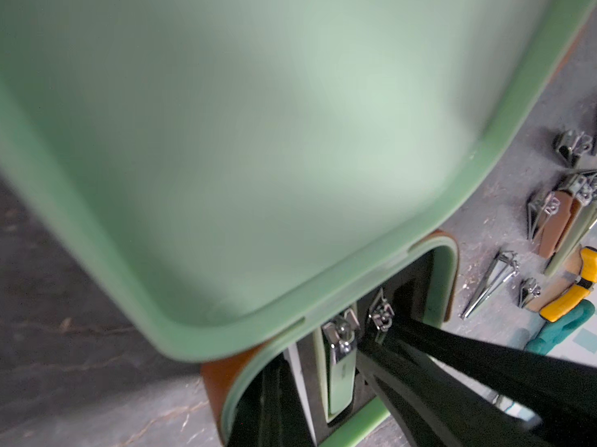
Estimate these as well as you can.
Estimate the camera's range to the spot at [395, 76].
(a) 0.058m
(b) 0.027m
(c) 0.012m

(a) 0.058m

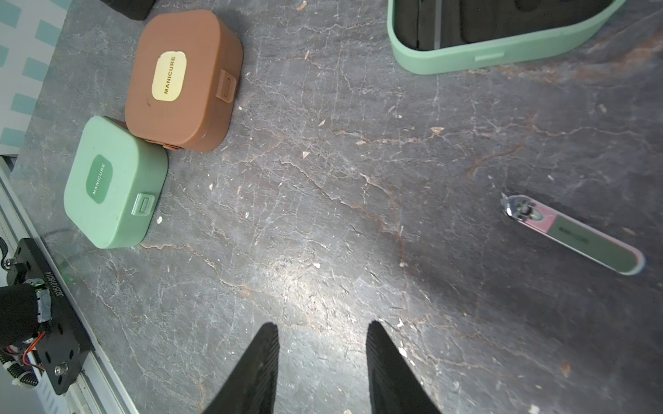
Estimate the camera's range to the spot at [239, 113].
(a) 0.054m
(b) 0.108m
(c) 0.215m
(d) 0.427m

(c) 0.215m

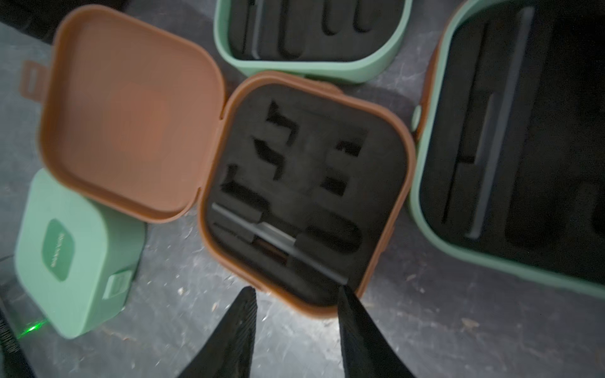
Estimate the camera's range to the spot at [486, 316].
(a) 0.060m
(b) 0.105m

(b) 0.105m

